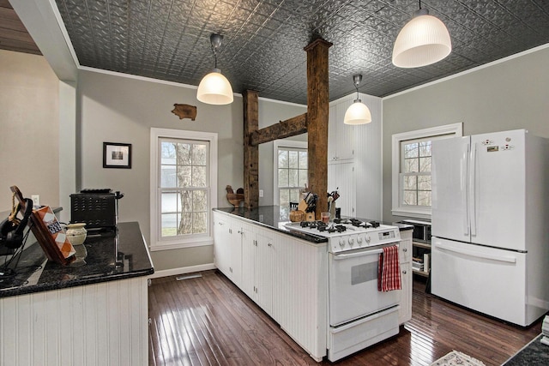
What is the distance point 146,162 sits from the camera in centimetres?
372

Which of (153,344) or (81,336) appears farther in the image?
(153,344)

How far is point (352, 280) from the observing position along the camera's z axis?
82.4 inches

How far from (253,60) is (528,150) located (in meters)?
2.93

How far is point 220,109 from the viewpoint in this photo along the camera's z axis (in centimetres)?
420

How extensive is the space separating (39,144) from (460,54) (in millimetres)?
4964

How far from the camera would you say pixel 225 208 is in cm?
416

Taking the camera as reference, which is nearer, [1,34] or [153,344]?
[153,344]

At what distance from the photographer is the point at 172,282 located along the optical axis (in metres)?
3.63

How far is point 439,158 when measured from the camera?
3.10 m

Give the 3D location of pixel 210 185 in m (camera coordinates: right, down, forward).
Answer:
(-0.99, 0.04, 4.17)

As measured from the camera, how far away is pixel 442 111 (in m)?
3.72

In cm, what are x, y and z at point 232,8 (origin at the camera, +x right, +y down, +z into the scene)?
(-34, -143, 221)

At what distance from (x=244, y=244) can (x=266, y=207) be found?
3.79 ft

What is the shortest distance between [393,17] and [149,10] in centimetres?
208

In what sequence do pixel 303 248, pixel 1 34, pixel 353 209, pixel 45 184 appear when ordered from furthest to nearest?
pixel 353 209 → pixel 45 184 → pixel 1 34 → pixel 303 248

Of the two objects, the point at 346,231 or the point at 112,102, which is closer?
the point at 346,231

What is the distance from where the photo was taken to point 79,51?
9.69 feet

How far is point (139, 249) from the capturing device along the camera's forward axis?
1757 millimetres

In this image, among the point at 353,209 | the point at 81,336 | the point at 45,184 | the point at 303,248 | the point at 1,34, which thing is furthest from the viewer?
the point at 353,209

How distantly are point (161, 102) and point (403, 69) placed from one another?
3.27 m

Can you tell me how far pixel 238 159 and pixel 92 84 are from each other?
214cm

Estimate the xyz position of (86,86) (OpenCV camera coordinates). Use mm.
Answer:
(-2347, -1208, 3365)
